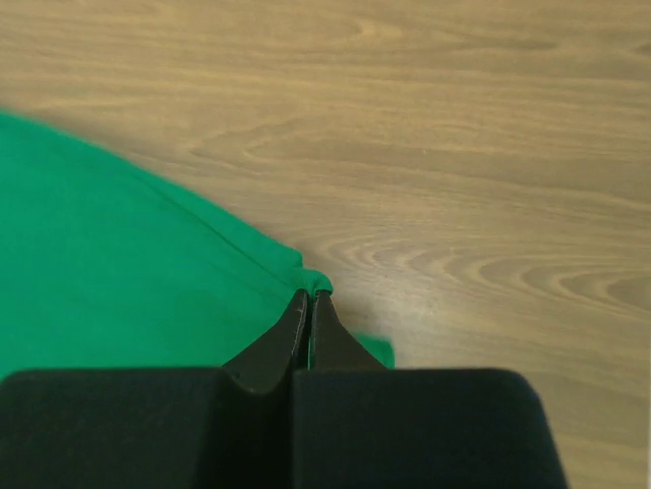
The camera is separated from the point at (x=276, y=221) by 10.3 inches.
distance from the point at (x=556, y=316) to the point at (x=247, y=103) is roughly 9.6 inches
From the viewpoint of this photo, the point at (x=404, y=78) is 10.8 inches away.
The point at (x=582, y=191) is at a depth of 10.0 inches.
